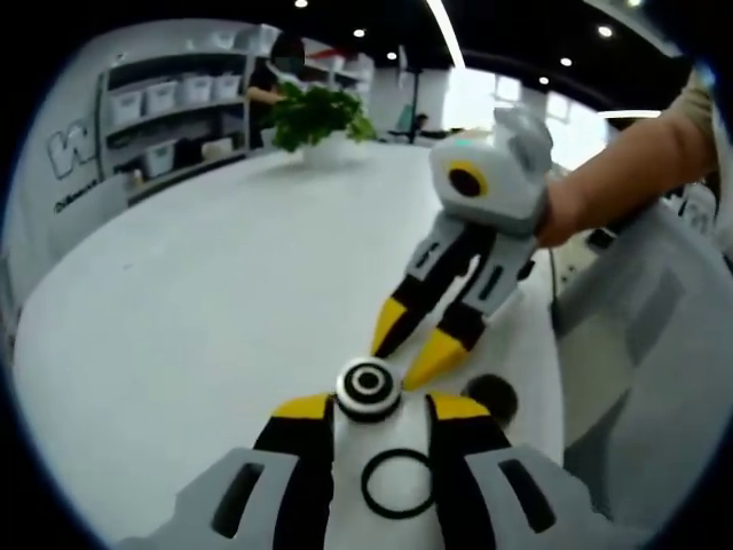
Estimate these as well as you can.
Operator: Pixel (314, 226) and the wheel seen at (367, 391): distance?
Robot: Somewhere around 281 mm.
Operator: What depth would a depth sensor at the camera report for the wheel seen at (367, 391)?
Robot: 138 mm from the camera.
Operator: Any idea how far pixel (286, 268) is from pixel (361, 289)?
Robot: Best guess: 93 mm.
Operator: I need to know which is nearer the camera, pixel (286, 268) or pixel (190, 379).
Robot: The nearer one is pixel (190, 379).
